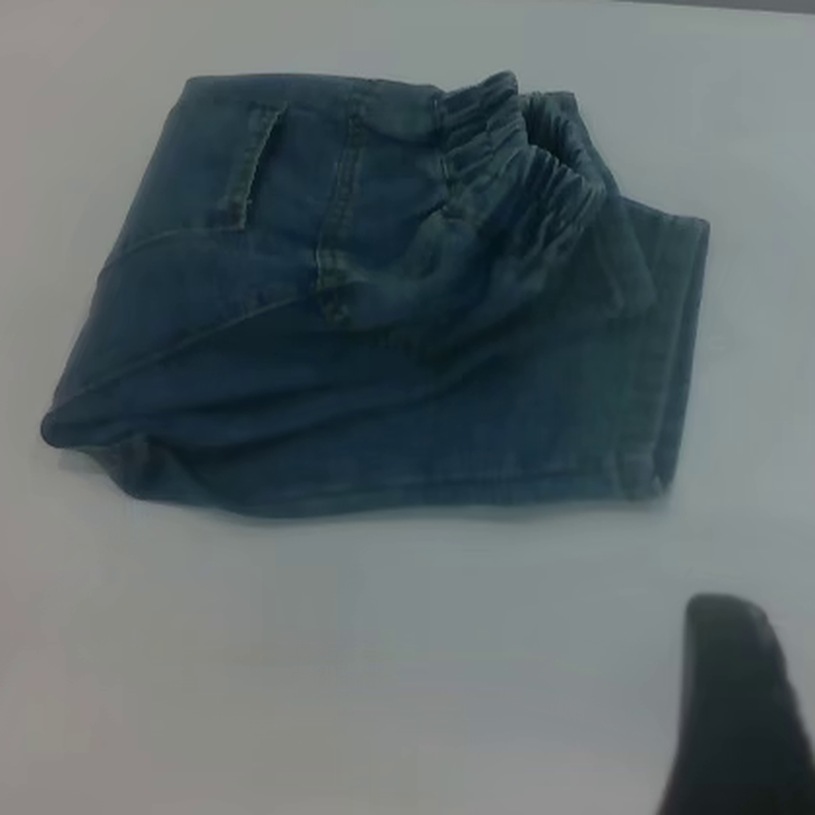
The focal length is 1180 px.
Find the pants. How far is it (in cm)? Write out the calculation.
Location: (389, 332)
Opposite edges: (94, 295), (701, 295)
Apparent size = 701 - 94 = 607 px
Physical size ≈ 28.6 cm
Distance = focal length × physical size / apparent size = 1180 × 28.6 / 607 = 55.6 cm
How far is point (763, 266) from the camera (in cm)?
60.4
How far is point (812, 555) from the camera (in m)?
0.498
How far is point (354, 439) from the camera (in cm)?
52.3
